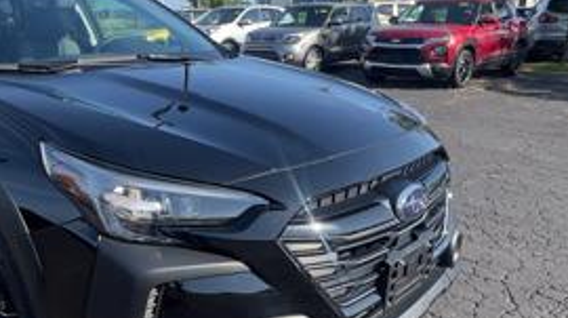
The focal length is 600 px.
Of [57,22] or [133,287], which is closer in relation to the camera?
[133,287]

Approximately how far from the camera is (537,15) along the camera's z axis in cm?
1702

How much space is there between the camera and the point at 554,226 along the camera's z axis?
4909mm

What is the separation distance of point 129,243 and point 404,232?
102 cm

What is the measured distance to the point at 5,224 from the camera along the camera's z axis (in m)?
1.95

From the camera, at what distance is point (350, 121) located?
8.03ft

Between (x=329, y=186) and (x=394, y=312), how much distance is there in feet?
1.98

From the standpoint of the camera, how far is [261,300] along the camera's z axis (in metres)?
1.81

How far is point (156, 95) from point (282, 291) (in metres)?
0.97

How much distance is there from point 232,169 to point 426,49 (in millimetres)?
10790

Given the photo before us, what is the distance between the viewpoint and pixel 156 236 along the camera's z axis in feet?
5.79

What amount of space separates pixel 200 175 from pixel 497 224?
355 centimetres

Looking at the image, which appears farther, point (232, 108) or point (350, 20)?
point (350, 20)

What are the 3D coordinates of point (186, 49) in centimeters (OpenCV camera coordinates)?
(-56, -62, 337)

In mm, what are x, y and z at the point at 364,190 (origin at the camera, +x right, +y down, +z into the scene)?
(257, 107, 2155)

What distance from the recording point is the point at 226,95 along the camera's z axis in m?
2.50

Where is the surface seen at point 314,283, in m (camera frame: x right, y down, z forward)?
(0.08, 0.38, 1.91)

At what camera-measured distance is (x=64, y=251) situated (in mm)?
1820

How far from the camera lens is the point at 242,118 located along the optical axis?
2229 millimetres

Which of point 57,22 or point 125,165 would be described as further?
point 57,22

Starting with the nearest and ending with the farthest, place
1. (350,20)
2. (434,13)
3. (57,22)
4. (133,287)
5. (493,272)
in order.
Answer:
(133,287) → (57,22) → (493,272) → (434,13) → (350,20)

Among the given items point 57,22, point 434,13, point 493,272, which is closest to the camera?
point 57,22

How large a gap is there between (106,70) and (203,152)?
1.03m
